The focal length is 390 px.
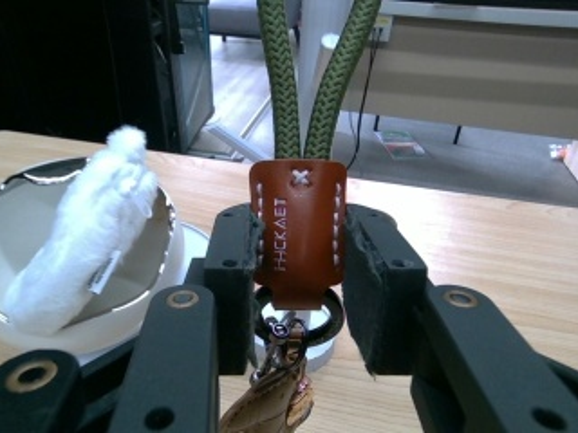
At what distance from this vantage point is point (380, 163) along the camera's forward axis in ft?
5.966

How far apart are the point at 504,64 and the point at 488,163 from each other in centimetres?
64.7

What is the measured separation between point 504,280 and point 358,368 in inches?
6.75

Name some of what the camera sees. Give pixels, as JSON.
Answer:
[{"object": "metal ring", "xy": [295, 325]}]

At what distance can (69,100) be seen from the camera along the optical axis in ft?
4.265

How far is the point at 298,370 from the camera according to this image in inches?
3.74

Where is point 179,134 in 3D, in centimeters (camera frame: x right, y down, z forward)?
(-45.5, -34.1, 160.6)

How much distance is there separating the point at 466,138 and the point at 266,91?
3.993 ft

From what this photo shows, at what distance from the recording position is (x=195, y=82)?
176.0 centimetres

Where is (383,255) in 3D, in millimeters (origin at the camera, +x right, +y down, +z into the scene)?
(19, 8, 80)

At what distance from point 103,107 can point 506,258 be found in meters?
1.335

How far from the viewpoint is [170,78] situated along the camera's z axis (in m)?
1.474

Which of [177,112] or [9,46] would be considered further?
[177,112]

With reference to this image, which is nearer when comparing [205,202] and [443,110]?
[205,202]

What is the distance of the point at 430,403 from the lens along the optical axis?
0.070 m

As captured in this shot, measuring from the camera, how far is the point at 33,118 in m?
1.308

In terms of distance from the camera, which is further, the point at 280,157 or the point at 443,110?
the point at 443,110

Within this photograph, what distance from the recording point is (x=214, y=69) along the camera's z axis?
279.5cm
